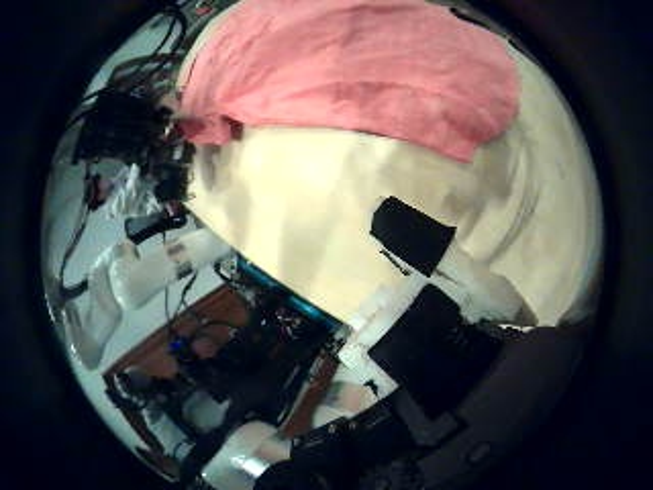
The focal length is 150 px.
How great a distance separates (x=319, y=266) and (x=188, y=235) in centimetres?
33.9

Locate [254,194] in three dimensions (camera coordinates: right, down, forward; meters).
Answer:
(-0.104, -0.071, 0.220)

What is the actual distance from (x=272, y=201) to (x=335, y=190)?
0.314ft

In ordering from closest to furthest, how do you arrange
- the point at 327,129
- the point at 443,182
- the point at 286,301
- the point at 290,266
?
the point at 443,182, the point at 327,129, the point at 290,266, the point at 286,301

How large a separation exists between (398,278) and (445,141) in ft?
0.487

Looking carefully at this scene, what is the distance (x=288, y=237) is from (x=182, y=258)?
0.268 metres

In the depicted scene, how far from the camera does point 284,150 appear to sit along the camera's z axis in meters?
0.171

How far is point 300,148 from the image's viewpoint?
161 millimetres

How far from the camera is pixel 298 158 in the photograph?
0.548 ft

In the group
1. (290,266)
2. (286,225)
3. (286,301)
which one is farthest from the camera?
(286,301)

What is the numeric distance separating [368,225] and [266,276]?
303 mm

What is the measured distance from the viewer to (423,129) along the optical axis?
9.5 cm

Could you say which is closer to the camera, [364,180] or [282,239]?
[364,180]

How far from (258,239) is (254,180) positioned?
0.098m

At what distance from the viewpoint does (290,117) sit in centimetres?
12.2

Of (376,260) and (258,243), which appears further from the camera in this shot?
(258,243)

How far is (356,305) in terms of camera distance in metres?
0.208

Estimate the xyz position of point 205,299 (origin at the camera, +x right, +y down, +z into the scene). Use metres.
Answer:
(-1.204, 0.602, 1.286)

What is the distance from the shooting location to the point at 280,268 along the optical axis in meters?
0.252

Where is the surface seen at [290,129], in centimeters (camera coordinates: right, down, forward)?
(-3.7, -13.3, 15.7)

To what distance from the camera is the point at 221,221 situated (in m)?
0.291

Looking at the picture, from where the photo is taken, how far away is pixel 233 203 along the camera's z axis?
0.822 feet
